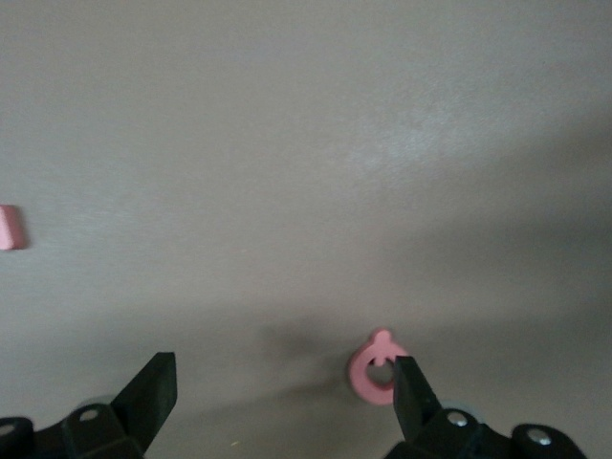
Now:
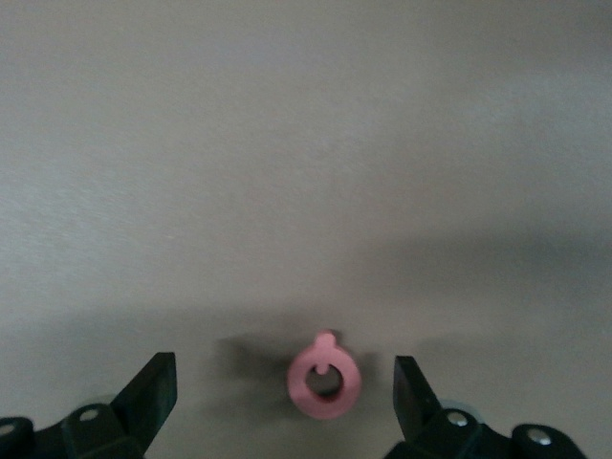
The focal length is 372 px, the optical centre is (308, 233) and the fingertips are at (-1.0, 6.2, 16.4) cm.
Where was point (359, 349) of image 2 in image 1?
[410, 343]
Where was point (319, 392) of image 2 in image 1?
[378, 382]
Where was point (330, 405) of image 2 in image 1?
[387, 393]
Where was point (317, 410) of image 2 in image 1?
[377, 397]
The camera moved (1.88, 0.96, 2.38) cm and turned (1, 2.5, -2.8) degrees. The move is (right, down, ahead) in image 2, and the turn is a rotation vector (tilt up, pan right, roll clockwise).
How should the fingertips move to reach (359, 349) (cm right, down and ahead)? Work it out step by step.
Same point in image 1: (410, 343)
Lens distortion: small
Without the rotation = (410, 343) rotated by (-1, -2.5, 2.8) degrees = (388, 353)
Parallax in x = 388 − 359 = 29 px
Pixels from centre = 388 − 308 = 80 px
Depth = (focal length × move right − pixels from centre × move ahead) / parallax = (372 × 1.88 − 80 × 2.38) / 29 = (699.36 − 190.4) / 29 = 508.96 / 29 = 17.6 cm
Right of the camera = (x − centre x) × depth / focal length = (359 − 308) × 17.6 / 372 = 2.4 cm
Down from the camera = (y − centre y) × depth / focal length = (349 − 233) × 17.6 / 372 = 5.5 cm
From the fingertips = (right, down, depth) − fingertips = (2.4, 5.5, 17.6) − (-1.0, 6.2, 16.4) = (3.4, -0.7, 1.2) cm
Would closing now pinch that exact spot? maybe
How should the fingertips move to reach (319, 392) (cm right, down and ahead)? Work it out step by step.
Same point in image 1: (378, 382)
Lens distortion: small
Without the rotation = (378, 382) rotated by (-1, -2.5, 2.8) degrees = (354, 391)
Parallax in x = 354 − 319 = 35 px
Pixels from centre = 354 − 308 = 46 px
Depth = (focal length × move right − pixels from centre × move ahead) / parallax = (372 × 1.88 − 46 × 2.38) / 35 = (699.36 − 109.48) / 35 = 589.88 / 35 = 16.9 cm
Right of the camera = (x − centre x) × depth / focal length = (319 − 308) × 16.9 / 372 = 0.5 cm
Down from the camera = (y − centre y) × depth / focal length = (392 − 233) × 16.9 / 372 = 7.2 cm
From the fingertips = (right, down, depth) − fingertips = (0.5, 7.2, 16.9) − (-1.0, 6.2, 16.4) = (1.5, 1.0, 0.5) cm
Would closing now pinch that exact spot? maybe
